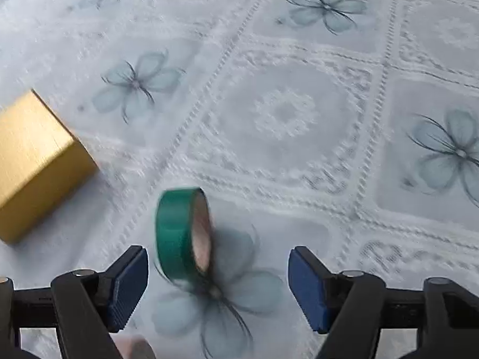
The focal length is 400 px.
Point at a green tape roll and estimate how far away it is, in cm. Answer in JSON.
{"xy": [183, 218], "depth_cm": 16.7}
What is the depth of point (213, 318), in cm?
20.4
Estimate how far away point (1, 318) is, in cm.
6.8
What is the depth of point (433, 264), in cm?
19.6
